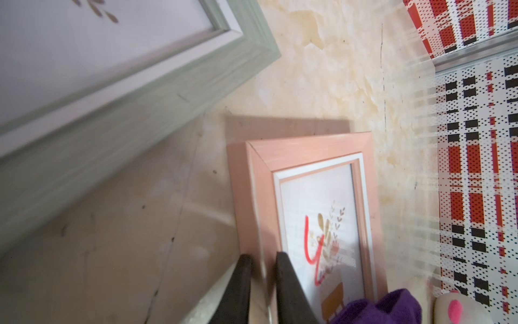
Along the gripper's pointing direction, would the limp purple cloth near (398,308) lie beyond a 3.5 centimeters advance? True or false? false
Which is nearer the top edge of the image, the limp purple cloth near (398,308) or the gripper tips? the gripper tips
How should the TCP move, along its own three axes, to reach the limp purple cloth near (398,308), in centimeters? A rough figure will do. 11 to the right / 8 down / 2 forward
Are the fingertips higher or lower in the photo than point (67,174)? lower
